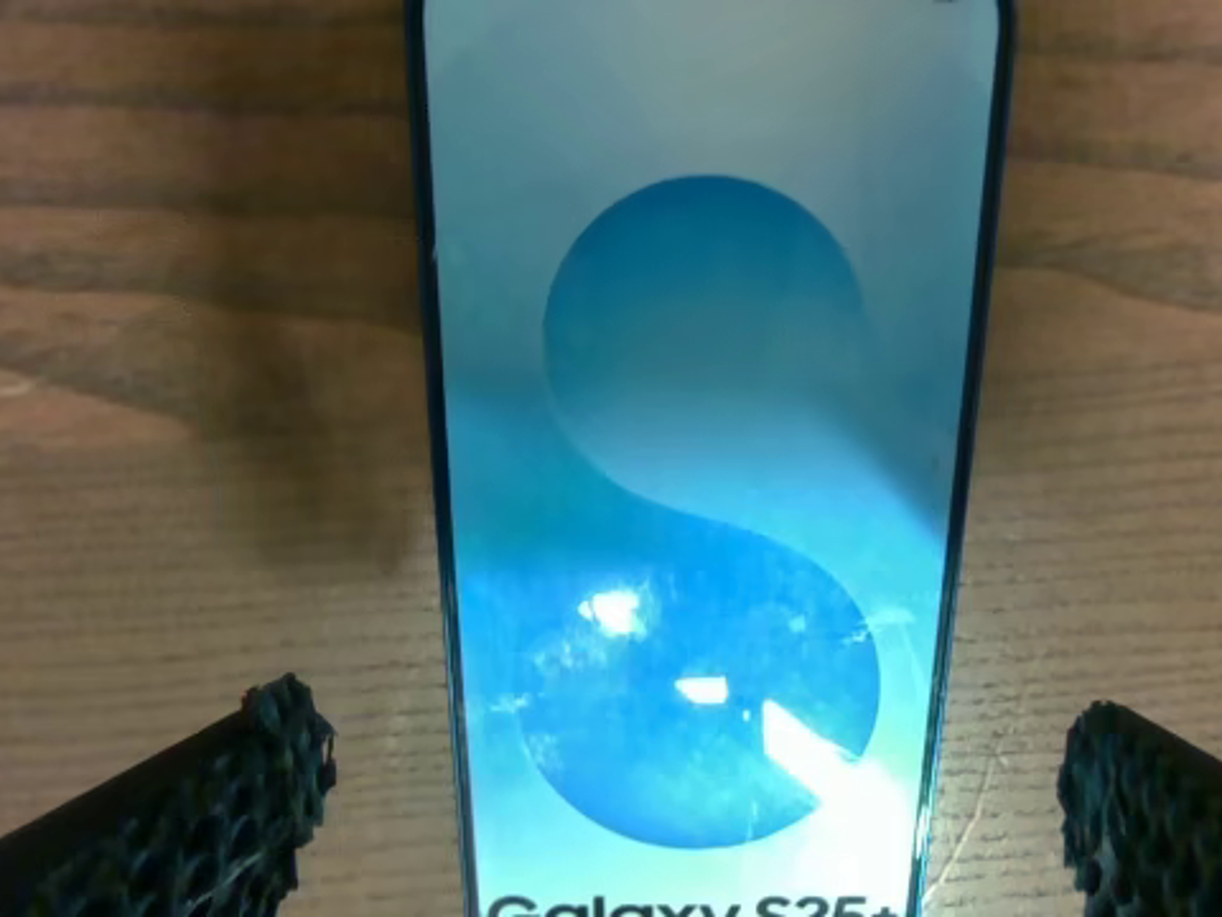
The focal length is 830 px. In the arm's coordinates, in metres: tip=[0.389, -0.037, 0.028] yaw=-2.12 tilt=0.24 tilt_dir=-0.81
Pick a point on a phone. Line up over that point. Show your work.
Phone: pixel (706, 164)
Where the gripper would land: (675, 646)
Error right in the picture ≈ 0.004 m
Error up in the picture ≈ 0.067 m
Picture right, in the arm's axes = (cos(yaw), sin(yaw)) = (cos(-2.12), sin(-2.12)) = (-0.522, -0.853)
Picture up, in the arm's axes = (-sin(yaw), cos(yaw)) = (0.853, -0.522)
Move = error right · picture right + error up · picture up = 0.004 · (-0.522, -0.853) + 0.067 · (0.853, -0.522) = (0.055, -0.038) m
Goal = tip + move = (0.389, -0.037) + (0.055, -0.038) = (0.444, -0.075) m
Length of the move = √(0.055² + (-0.038)²) = 0.067 m
Lined up before moving (within 0.02 m)? 0.067 ≥ 0.02, so no
